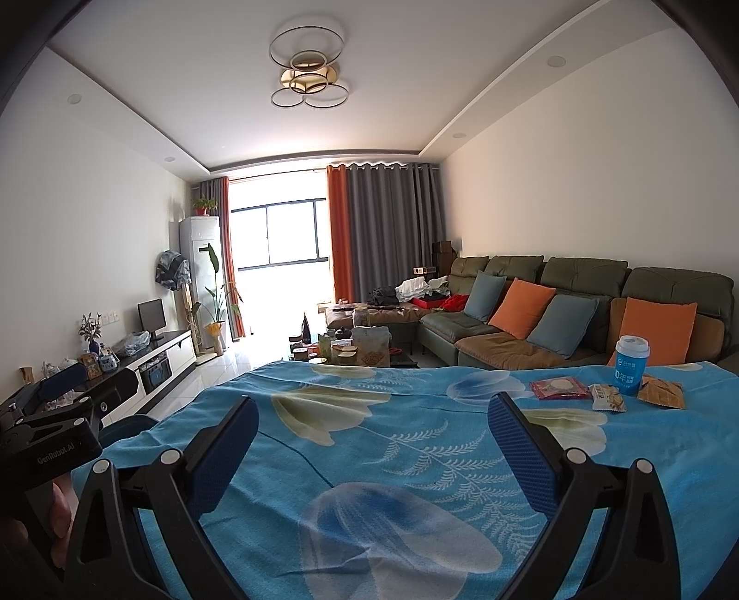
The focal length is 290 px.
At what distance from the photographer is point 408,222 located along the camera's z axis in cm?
379.7

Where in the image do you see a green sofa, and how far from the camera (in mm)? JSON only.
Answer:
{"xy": [584, 278], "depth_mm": 1376}

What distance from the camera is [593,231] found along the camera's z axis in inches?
53.96

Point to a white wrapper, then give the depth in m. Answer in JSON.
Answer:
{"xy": [608, 397], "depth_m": 0.267}

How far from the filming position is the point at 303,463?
0.809 feet

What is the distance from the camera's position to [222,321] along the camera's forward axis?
323.3 cm

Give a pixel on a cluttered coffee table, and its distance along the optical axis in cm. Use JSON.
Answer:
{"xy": [356, 351], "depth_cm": 119.1}

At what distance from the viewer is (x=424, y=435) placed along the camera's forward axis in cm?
28.8

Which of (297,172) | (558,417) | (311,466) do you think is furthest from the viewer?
(297,172)

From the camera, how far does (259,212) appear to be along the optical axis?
3664 millimetres

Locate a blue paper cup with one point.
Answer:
[631, 363]

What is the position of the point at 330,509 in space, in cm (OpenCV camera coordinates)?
(-3.3, 15.2, 18.7)

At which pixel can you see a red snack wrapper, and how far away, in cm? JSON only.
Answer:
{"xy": [558, 388], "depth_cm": 33.3}

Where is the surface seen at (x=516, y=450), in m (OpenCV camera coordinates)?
(0.048, 0.044, 0.079)

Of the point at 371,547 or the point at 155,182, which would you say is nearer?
the point at 371,547

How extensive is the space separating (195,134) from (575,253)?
3.444 m

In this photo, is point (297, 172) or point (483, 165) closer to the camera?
point (483, 165)

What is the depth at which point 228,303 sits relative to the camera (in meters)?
3.428

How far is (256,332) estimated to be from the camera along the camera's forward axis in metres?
3.914

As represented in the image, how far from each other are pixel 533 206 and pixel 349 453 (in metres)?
2.421

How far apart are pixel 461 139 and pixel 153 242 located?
3700mm

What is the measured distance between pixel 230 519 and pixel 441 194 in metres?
4.285

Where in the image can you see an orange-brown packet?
(661, 393)
